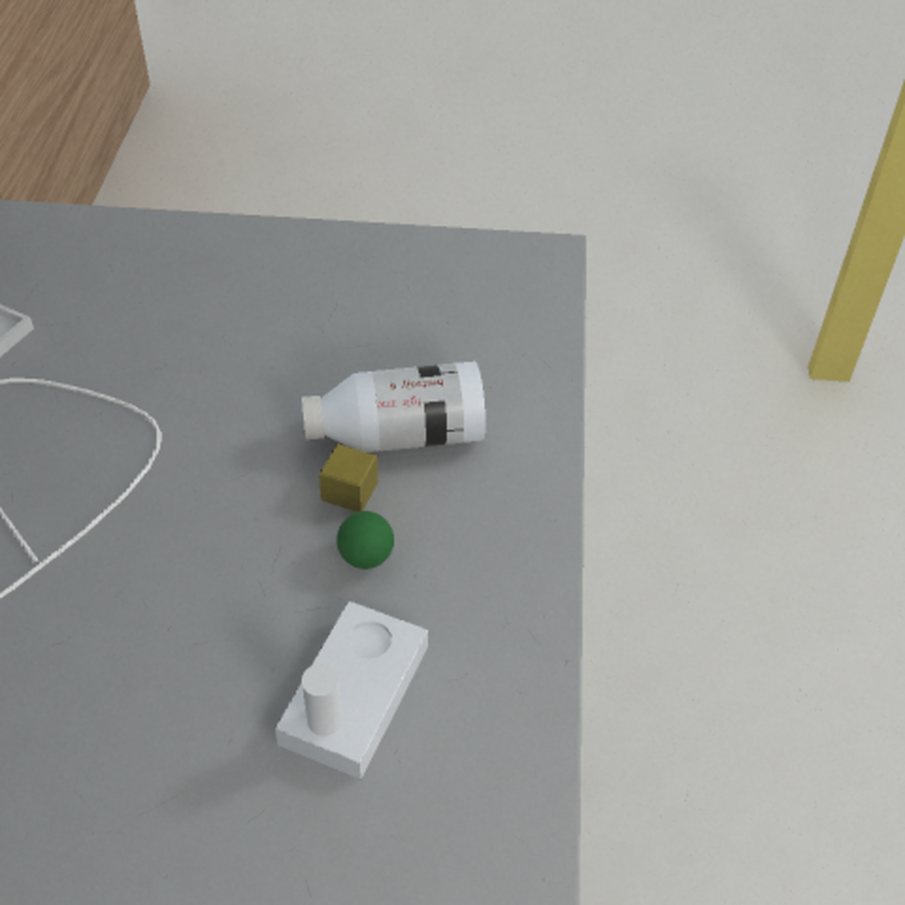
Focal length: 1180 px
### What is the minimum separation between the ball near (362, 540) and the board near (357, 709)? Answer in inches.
1.2

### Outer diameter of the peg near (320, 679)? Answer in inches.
0.8

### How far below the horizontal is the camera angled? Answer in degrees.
48

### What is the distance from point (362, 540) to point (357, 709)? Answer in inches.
4.5

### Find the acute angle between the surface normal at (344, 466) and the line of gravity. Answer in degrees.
0

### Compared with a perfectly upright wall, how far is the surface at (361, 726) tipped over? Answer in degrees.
90

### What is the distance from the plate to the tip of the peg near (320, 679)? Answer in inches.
1.7

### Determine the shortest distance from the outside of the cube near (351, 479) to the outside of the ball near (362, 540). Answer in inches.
0.7

